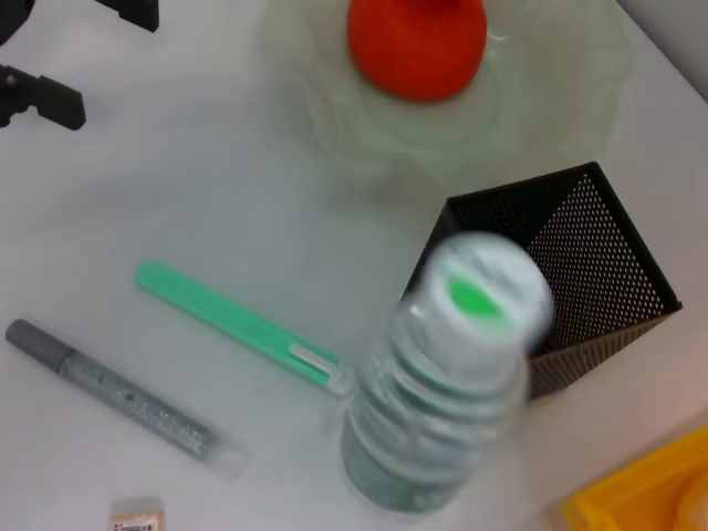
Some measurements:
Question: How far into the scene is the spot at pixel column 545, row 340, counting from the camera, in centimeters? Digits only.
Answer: 35.3

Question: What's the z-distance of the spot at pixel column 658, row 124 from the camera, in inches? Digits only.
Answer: 17.6

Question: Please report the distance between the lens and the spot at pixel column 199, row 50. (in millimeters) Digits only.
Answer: 426

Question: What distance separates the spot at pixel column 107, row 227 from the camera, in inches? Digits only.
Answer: 14.4

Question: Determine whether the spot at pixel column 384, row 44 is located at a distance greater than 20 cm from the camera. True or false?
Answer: true

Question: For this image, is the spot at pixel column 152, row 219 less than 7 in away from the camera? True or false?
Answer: false

